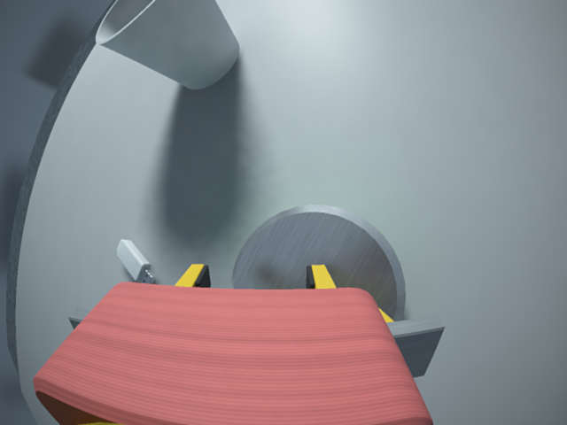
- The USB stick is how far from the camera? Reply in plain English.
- From the viewpoint of this photo, the USB stick is 19.1 cm away.
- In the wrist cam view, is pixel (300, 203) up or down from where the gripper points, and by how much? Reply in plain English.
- To line the gripper up with pixel (300, 203) in its own frame, it must move 1.4 cm up.
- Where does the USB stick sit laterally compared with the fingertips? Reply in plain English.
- The lateral offset of the USB stick from the gripper fingertips is 10.8 cm left.
